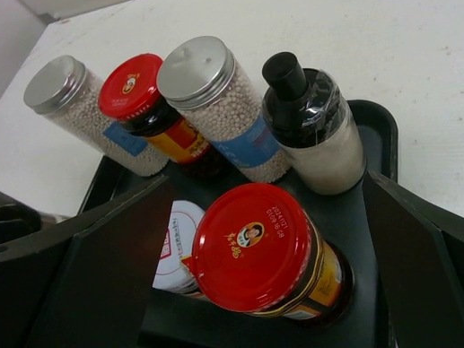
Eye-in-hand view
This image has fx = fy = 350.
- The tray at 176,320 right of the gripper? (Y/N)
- N
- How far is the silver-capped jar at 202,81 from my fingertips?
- 11.5 cm
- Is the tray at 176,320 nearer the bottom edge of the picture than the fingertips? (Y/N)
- Y
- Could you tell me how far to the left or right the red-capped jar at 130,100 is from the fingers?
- left: 11.2 cm
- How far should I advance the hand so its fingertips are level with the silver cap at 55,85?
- 14.9 cm
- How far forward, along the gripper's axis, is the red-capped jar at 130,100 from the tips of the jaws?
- 12.0 cm
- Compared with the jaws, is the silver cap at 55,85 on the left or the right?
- left
